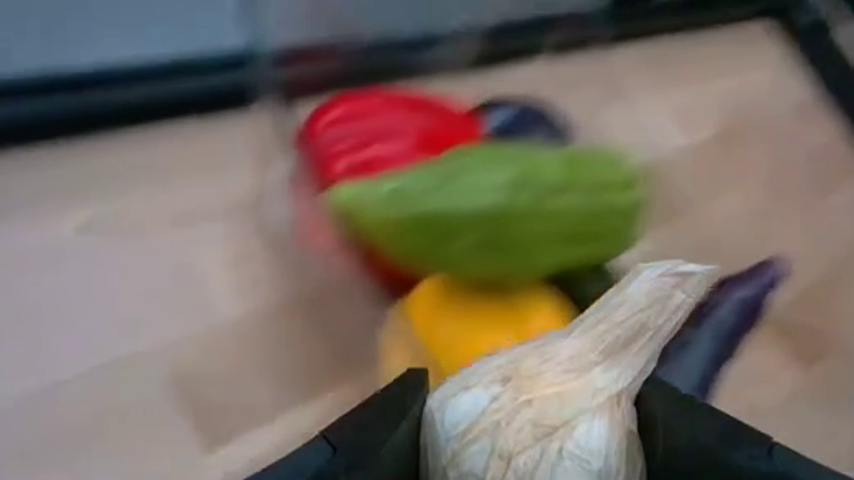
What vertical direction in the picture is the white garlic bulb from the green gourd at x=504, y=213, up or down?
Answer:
down
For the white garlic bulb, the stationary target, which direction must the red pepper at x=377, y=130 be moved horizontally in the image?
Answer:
right
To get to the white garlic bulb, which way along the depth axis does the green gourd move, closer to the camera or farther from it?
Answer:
closer
